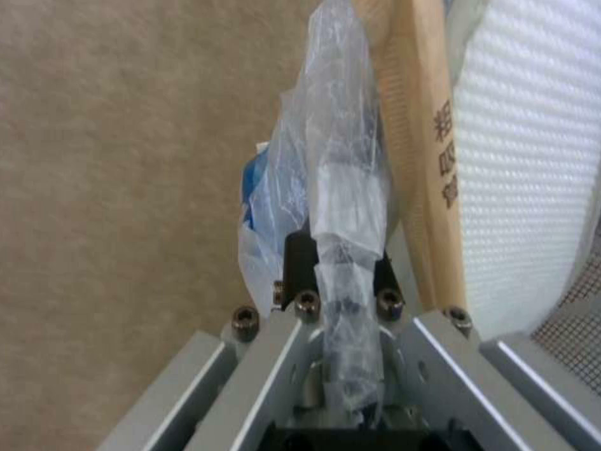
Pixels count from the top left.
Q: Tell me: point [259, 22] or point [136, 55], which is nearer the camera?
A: Point [136, 55]
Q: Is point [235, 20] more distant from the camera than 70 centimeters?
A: No
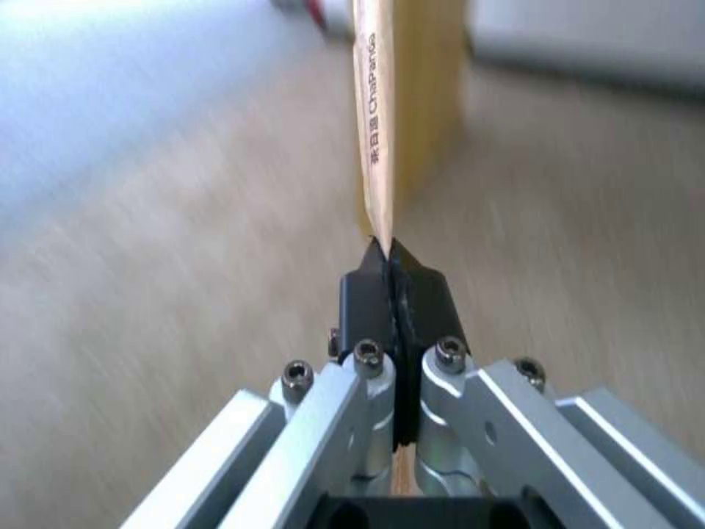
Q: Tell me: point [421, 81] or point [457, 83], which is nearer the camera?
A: Point [421, 81]
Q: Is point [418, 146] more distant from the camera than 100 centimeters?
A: No
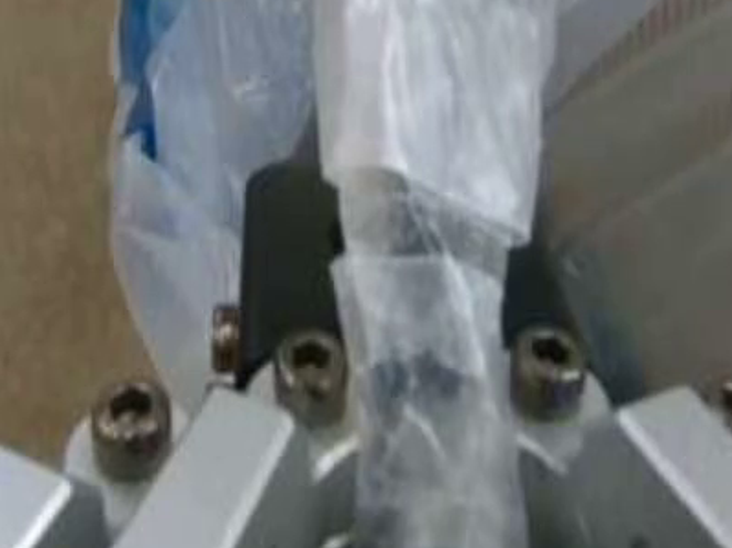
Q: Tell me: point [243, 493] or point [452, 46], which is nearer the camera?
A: Point [243, 493]
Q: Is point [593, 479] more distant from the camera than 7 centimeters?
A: Yes
